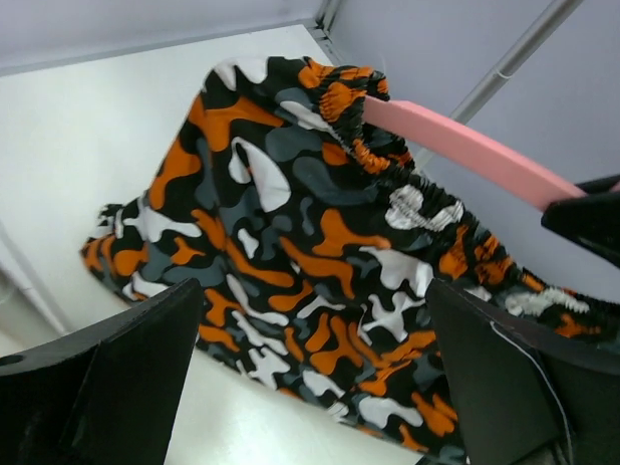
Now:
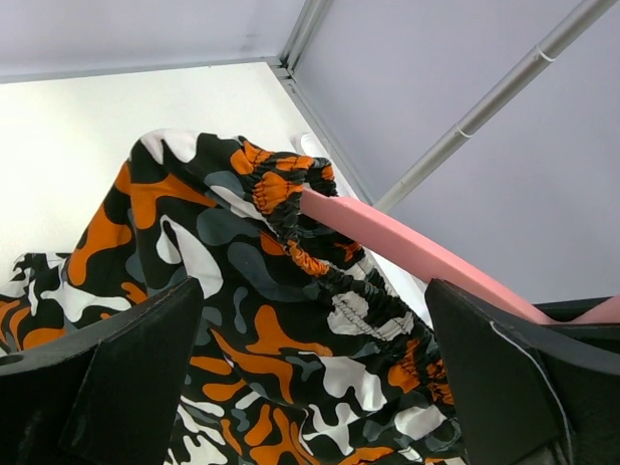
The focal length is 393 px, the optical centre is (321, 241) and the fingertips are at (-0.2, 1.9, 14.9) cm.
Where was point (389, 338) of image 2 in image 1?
[441, 228]
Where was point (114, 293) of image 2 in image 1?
[186, 219]
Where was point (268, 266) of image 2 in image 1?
[331, 176]
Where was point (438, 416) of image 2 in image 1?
[484, 295]
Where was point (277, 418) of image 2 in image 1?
[334, 325]
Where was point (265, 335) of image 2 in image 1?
[330, 234]
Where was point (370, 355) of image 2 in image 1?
[423, 247]
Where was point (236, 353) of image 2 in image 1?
[302, 257]
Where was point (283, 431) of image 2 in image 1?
[340, 336]
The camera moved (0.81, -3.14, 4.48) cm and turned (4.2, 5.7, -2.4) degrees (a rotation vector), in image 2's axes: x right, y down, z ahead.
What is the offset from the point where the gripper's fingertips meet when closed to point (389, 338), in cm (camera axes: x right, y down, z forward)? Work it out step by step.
Match in image 1: (441, 228)
Lens distortion: small
Without the rotation = (441, 228) rotated by (-4.2, -5.7, 2.4) degrees = (399, 261)
Disparity in y = 261 − 338 = -77 px
Pixels from centre = 261 − 241 = 20 px
Depth = (focal length × move down − pixels from centre × move ahead) ÷ disparity = (393 × (-3.14) − 20 × 4.48) ÷ (-77) = (-1234.02 − 89.6) ÷ (-77) = -1323.62 ÷ (-77) = 17.2 cm
Right of the camera = (x − centre x) × depth ÷ focal length = (389 − 321) × 17.2 ÷ 393 = 3.0 cm
Down from the camera = (y − centre y) × depth ÷ focal length = (338 − 241) × 17.2 ÷ 393 = 4.2 cm
From the fingertips = (right, down, depth) − fingertips = (3.0, 4.2, 17.2) − (-0.2, 1.9, 14.9) = (3.2, 2.3, 2.3) cm
Between the fingers? no
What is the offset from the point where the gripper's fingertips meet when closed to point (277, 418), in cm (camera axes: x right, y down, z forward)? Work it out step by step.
Match in image 1: (334, 325)
Lens distortion: small
Without the rotation = (334, 325) rotated by (-4.2, -5.7, 2.4) degrees = (291, 356)
Disparity in y = 356 − 418 = -62 px
Pixels from centre = 356 − 241 = 115 px
Depth = (focal length × move down − pixels from centre × move ahead) ÷ disparity = (393 × (-3.14) − 115 × 4.48) ÷ (-62) = (-1234.02 − 515.2) ÷ (-62) = -1749.22 ÷ (-62) = 28.2 cm
Right of the camera = (x − centre x) × depth ÷ focal length = (277 − 321) × 28.2 ÷ 393 = -3.2 cm
Down from the camera = (y − centre y) × depth ÷ focal length = (418 − 241) × 28.2 ÷ 393 = 12.7 cm
From the fingertips = (right, down, depth) − fingertips = (-3.2, 12.7, 28.2) − (-0.2, 1.9, 14.9) = (-3.0, 10.8, 13.3) cm
Between the fingers? no
